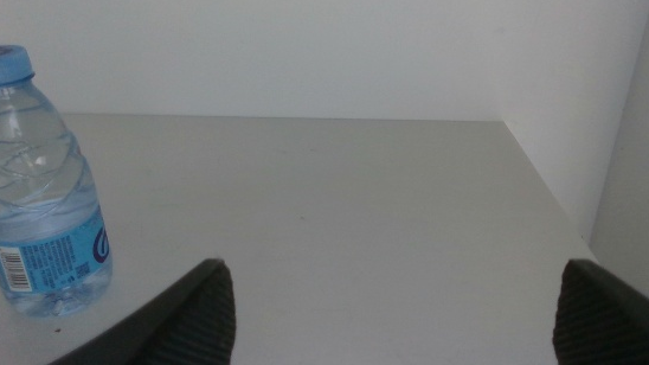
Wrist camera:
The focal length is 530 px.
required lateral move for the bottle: left
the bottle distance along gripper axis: 172 mm
